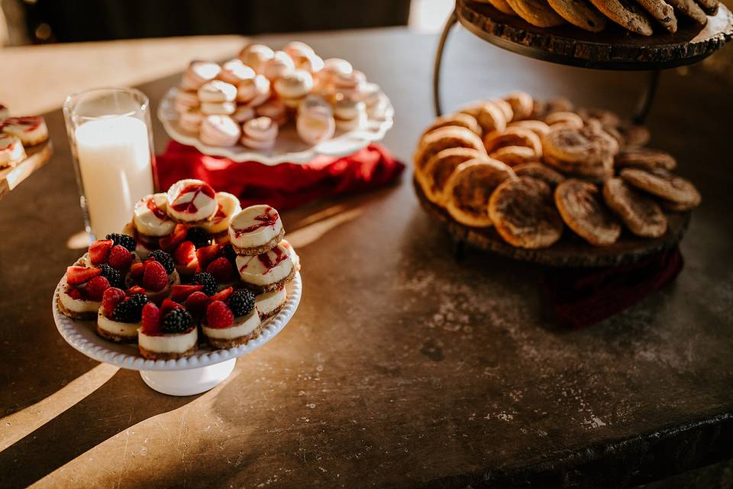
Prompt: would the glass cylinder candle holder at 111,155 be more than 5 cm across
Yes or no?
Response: yes

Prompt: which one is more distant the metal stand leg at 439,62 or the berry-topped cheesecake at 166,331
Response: the metal stand leg

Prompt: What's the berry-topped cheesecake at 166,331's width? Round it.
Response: 5 cm

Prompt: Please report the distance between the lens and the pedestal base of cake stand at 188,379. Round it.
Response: 92 cm

